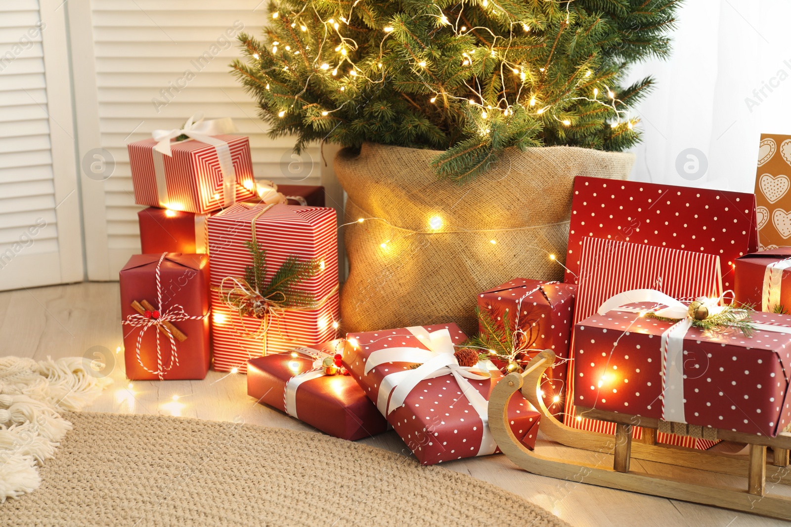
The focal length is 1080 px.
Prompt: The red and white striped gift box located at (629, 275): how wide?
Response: 0.21 meters wide.

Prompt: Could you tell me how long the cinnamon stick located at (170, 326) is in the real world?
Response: It comes to about 0.10 meters.

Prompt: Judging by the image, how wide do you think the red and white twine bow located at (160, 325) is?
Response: Probably around 0.13 meters.

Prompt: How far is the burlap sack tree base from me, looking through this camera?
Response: Somewhere near 1.71 meters.

